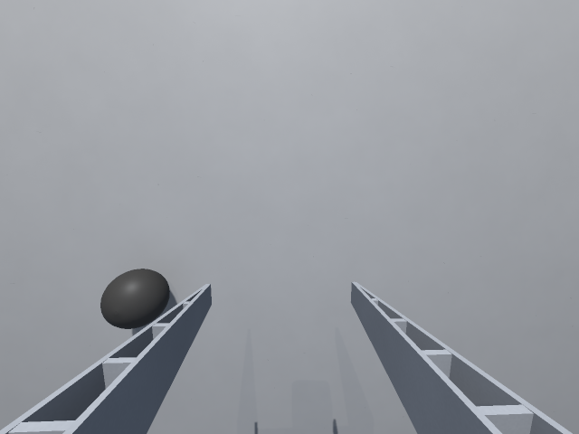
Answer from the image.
The point at (298, 121) and the ball at (135, 298) sit about 236mm from each other.
The point at (419, 17) sits 226mm from the camera.
The z-distance from the camera to the point at (327, 13) is 223mm.
The photo places the ball at (135, 298) at a depth of 193mm.
